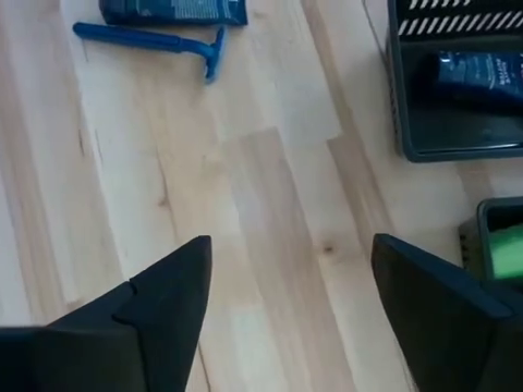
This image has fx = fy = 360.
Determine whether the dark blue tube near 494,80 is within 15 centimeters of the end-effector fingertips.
No

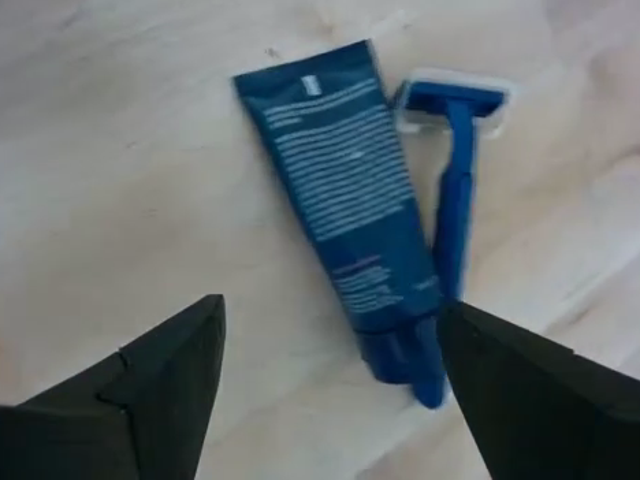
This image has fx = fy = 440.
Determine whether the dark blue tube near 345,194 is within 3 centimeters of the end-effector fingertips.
No

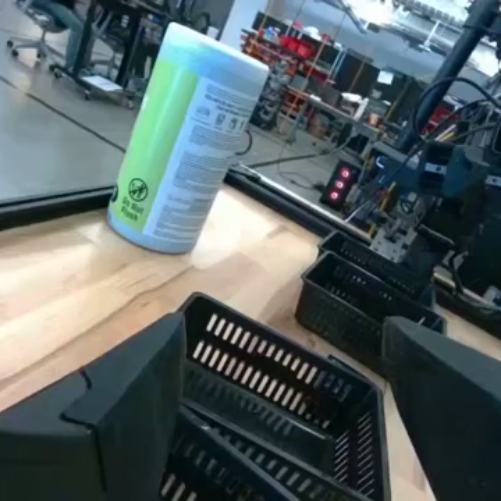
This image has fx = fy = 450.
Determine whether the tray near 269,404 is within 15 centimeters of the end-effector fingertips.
No

